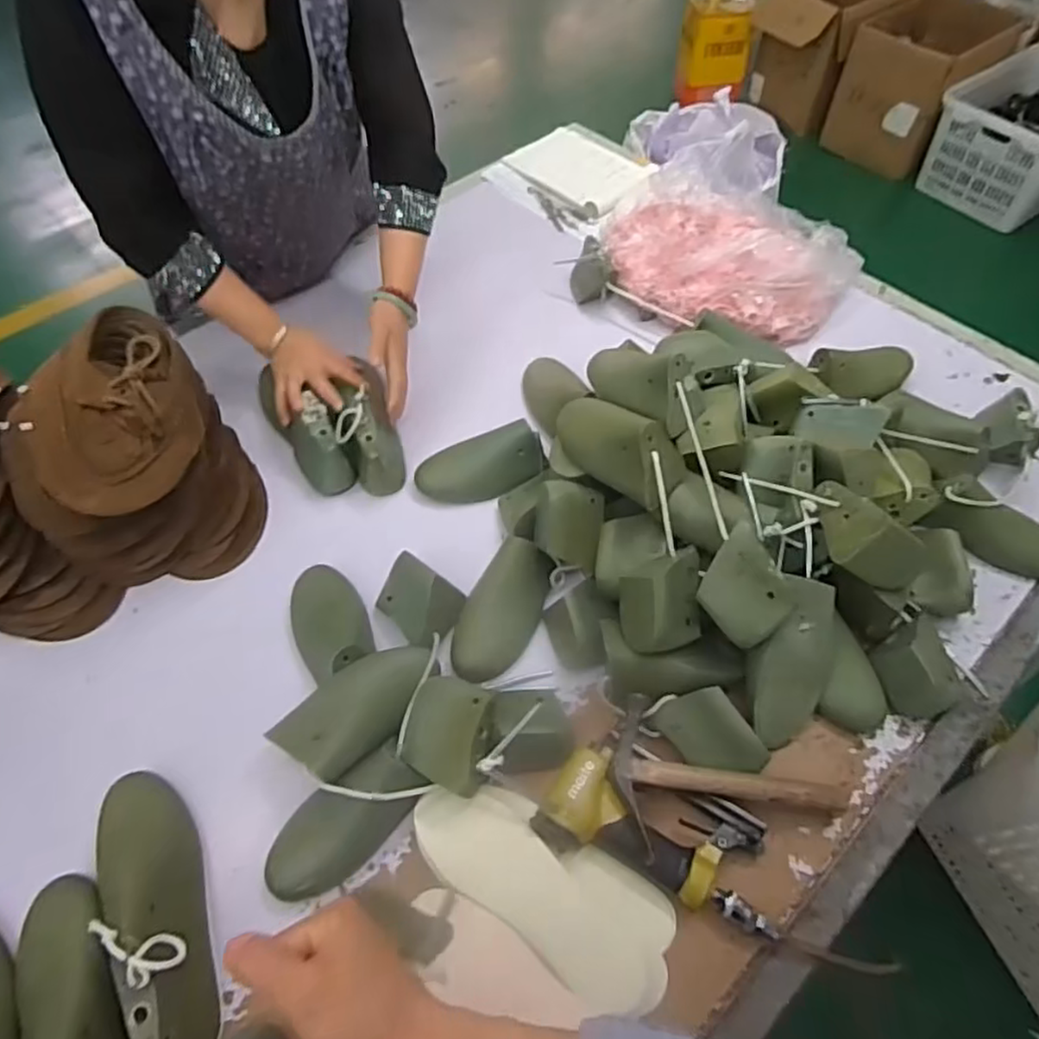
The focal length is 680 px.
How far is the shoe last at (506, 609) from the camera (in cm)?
81.8
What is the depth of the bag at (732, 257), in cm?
110.5
